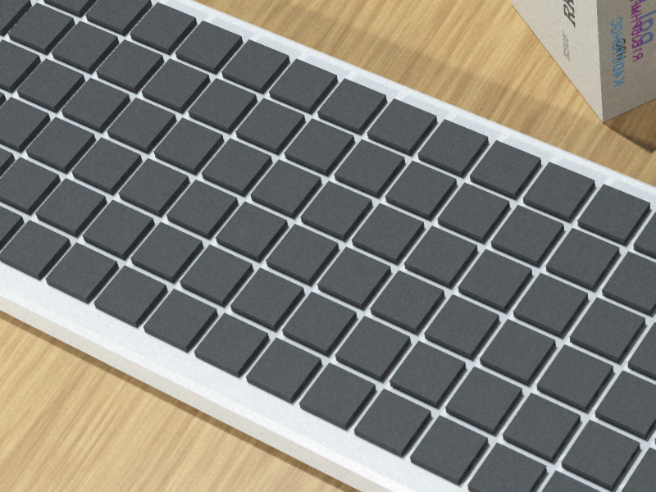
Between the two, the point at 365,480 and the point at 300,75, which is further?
the point at 300,75

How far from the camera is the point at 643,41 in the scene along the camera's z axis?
0.683 meters

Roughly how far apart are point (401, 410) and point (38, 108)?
0.176 metres

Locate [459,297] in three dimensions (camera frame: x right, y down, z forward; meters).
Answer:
(0.039, 0.015, 0.649)

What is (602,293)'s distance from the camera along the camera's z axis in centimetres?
64.5

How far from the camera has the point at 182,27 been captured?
2.400 ft

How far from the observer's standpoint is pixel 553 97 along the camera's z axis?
0.714 meters

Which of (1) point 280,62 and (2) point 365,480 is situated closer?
(2) point 365,480

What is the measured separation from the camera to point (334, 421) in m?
0.629

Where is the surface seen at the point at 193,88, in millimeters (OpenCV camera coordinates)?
(-44, -51, 714)

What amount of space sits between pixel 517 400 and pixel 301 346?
0.221 feet

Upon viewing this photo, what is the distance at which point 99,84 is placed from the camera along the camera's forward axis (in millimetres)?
721

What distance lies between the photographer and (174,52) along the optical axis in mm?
729

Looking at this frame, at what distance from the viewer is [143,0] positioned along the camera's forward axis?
29.20 inches

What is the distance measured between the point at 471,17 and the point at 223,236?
12.7 centimetres

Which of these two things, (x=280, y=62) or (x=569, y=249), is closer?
(x=569, y=249)

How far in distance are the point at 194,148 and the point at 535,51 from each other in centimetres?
11.9

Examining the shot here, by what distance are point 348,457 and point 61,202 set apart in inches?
5.30

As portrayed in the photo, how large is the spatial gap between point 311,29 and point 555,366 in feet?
0.572

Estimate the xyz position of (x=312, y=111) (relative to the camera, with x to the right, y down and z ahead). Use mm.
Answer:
(-5, -43, 705)

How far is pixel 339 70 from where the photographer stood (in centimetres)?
71.5
